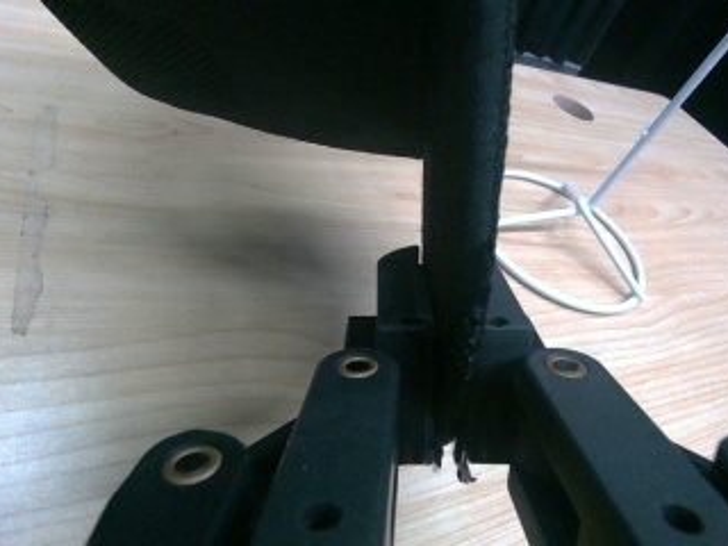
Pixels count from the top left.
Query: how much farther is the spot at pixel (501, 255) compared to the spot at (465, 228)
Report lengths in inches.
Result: Roughly 9.0 in.
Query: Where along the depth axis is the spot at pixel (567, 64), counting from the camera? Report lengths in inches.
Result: Roughly 103.2 in.
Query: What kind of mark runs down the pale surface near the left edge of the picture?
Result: There is a narrow, greyish streak with uneven edges, like a smudge or tape residue.
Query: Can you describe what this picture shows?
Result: A black gripper holds a dark, fabric-like item above a light wood-grain surface, with a white wire stand off to the right.
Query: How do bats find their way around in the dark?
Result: Many bats make high-pitched calls and listen for the echoes.
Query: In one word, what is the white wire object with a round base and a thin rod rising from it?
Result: Stand
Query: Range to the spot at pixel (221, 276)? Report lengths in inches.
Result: Roughly 9.1 in.
